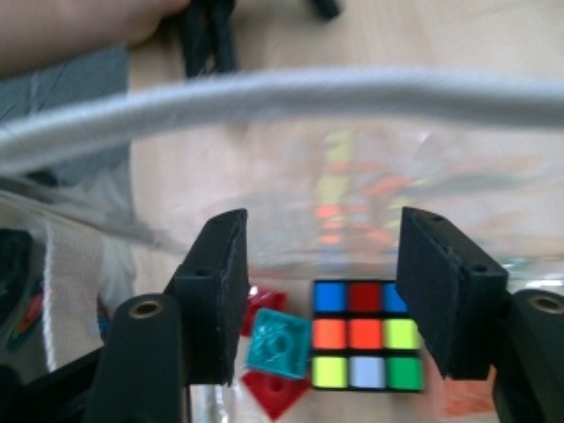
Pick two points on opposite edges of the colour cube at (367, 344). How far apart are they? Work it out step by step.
True span ≈ 5.3 cm
Edges: (367, 281), (367, 390)
Apparent span = 390 − 281 = 109 px
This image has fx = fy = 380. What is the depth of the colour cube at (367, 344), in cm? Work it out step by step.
Depth = focal length × true span ÷ apparent span = 380 × 5.3 ÷ 109 = 18.5 cm
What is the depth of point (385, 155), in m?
0.280
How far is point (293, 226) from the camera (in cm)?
27.2
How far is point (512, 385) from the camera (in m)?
0.068
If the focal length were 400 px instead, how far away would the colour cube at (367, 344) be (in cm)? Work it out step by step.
Depth = focal length × true span ÷ apparent span = 400 × 5.3 ÷ 109 = 19.4 cm
